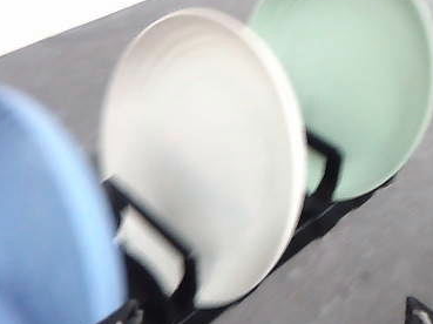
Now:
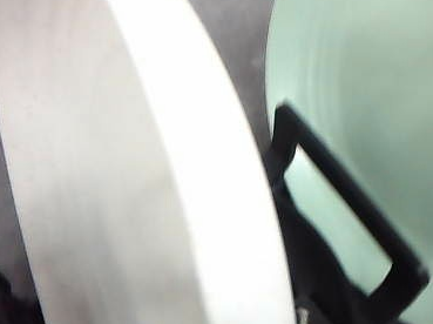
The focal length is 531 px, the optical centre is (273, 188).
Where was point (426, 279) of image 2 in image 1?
[340, 156]
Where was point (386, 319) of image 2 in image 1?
[327, 198]
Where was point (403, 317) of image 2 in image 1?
[336, 197]
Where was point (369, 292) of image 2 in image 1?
[315, 192]
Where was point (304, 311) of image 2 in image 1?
on the gripper
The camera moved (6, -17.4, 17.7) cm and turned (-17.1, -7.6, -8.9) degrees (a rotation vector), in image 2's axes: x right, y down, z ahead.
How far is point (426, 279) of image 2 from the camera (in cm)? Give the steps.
Same point in image 1: (340, 156)
Lens distortion: small
Without the rotation = (340, 156) rotated by (17.1, 7.6, 8.9) degrees = (438, 4)
Disparity in y = 4 - 279 = -275 px
Pixels from centre = 4 - 188 = -184 px
Depth = (focal length * move down - pixels from centre * move ahead) / disparity = (531 * (-17.4) - (-184) * 17.7) / (-275) = (-9239.4 - (-3256.8)) / (-275) = -5982.6 / (-275) = 21.8 cm
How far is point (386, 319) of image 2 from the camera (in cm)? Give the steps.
Same point in image 1: (327, 198)
Lens distortion: small
Without the rotation = (327, 198) rotated by (17.1, 7.6, 8.9) degrees = (414, 49)
Disparity in y = 49 - 319 = -270 px
Pixels from centre = 49 - 188 = -139 px
Depth = (focal length * move down - pixels from centre * move ahead) / disparity = (531 * (-17.4) - (-139) * 17.7) / (-270) = (-9239.4 - (-2460.3)) / (-270) = -6779.1 / (-270) = 25.1 cm
